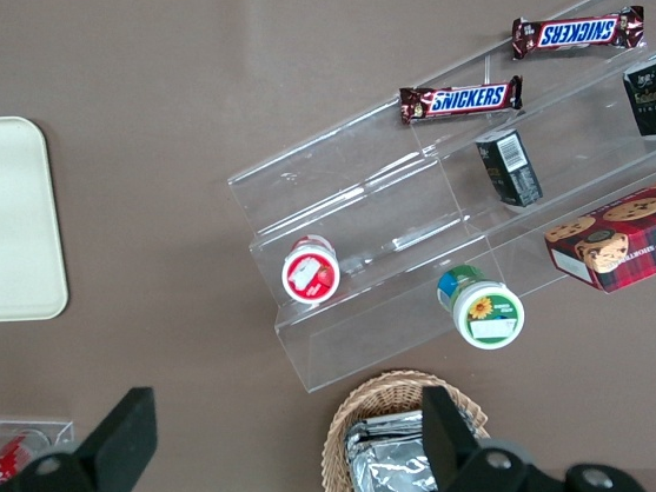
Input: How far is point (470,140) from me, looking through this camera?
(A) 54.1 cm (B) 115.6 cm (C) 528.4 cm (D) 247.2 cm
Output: (A) 54.1 cm
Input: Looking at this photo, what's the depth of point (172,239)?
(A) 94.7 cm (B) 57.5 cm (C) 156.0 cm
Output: (B) 57.5 cm
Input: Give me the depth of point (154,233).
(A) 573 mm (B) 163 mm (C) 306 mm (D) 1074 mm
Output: (A) 573 mm
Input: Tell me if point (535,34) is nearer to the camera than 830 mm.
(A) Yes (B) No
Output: (A) Yes
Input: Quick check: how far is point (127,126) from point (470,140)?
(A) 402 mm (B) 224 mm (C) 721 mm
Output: (A) 402 mm
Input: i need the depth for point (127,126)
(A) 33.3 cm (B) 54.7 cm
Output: (B) 54.7 cm
